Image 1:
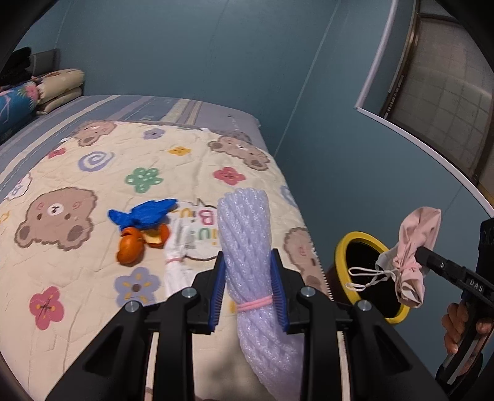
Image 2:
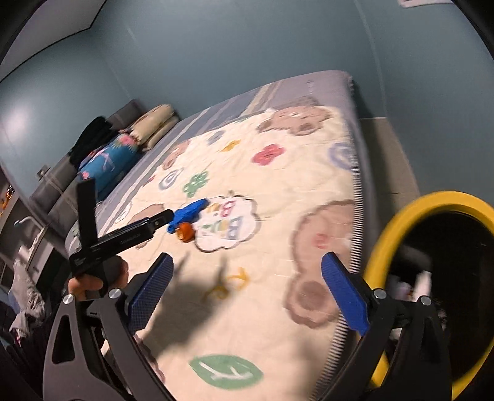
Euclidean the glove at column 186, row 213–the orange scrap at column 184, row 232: 5.0 cm
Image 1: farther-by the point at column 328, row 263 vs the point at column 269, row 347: 76.5 cm
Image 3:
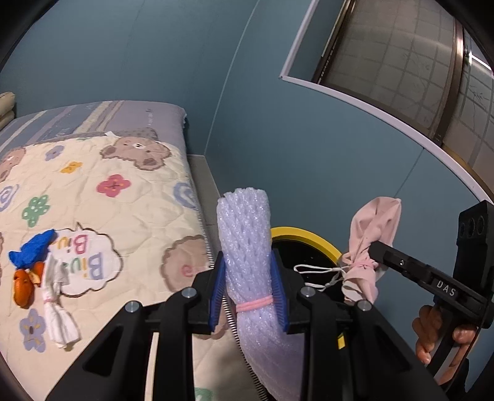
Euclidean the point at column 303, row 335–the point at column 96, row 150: 63.4 cm
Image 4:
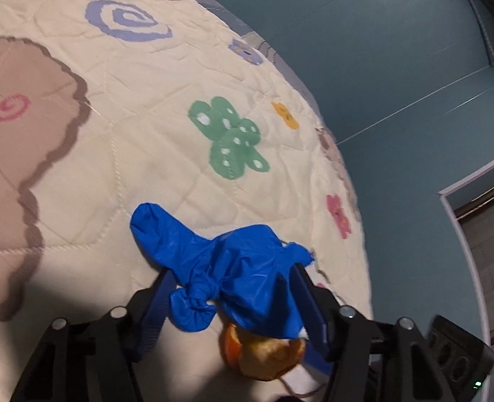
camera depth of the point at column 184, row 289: 10.2 cm
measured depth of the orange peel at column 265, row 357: 10.0 cm
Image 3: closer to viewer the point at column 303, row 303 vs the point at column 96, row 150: The point at column 303, row 303
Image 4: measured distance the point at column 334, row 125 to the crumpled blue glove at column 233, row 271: 155.2 cm
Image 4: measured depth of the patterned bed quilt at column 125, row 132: 11.7 cm
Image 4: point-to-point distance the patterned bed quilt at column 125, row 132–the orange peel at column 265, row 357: 15.8 cm
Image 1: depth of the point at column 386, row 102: 70.1 cm
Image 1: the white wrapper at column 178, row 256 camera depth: 27.8 cm
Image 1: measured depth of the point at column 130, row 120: 77.0 cm
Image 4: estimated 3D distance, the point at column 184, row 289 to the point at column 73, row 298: 5.7 cm
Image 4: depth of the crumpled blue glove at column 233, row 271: 11.2 cm
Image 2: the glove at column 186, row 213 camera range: 41.3 cm
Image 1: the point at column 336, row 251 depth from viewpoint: 38.4 cm
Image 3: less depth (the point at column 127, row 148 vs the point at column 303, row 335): The point at column 303, row 335
